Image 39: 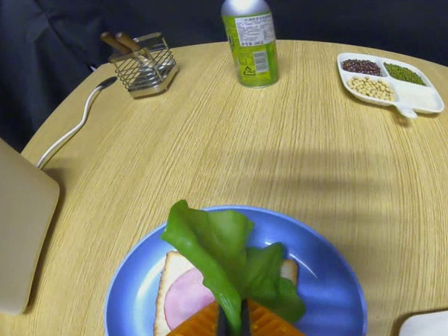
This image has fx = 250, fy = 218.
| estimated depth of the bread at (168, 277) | 18.0 cm. |
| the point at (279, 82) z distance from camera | 36.2 cm. |
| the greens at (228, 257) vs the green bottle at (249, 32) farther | The green bottle. |
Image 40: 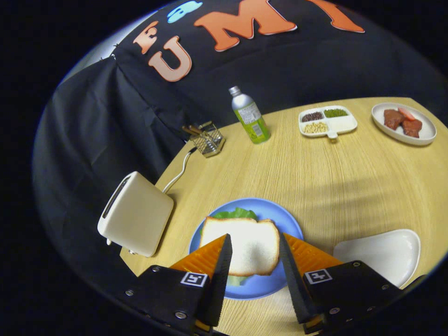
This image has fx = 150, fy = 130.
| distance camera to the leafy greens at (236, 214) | 26.1 cm. |
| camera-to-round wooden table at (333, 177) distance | 22.5 cm. |
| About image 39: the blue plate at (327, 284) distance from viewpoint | 15.7 cm. |
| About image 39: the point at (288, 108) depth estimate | 31.7 cm. |
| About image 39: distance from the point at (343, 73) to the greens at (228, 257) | 33.8 cm. |
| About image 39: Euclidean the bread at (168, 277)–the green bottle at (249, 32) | 32.3 cm. |
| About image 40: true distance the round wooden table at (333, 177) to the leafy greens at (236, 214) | 19.5 cm. |
